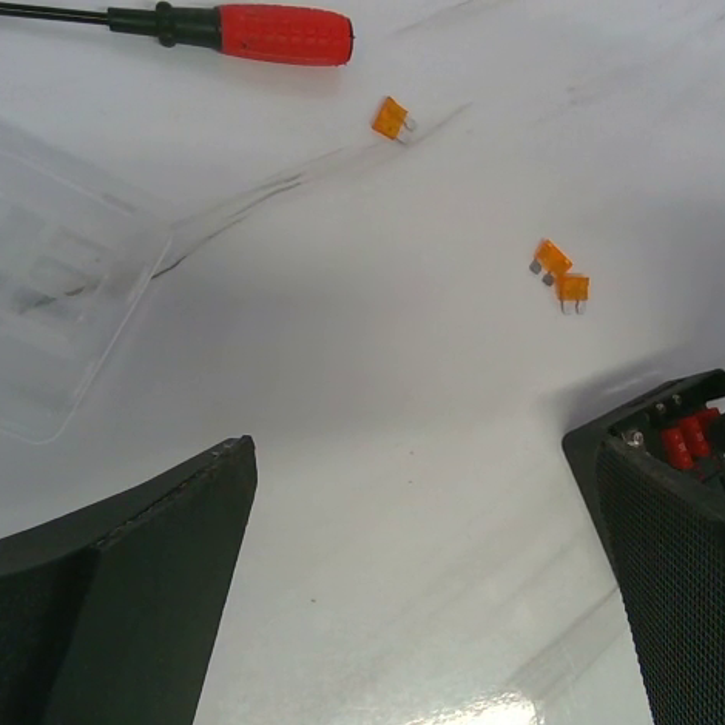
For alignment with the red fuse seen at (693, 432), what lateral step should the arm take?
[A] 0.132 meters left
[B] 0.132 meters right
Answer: B
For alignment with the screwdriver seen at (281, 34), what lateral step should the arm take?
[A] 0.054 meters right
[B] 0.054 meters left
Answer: B
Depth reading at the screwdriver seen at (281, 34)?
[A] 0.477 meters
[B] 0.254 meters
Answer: B
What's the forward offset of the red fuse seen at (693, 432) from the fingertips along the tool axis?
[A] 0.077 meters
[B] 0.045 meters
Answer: A
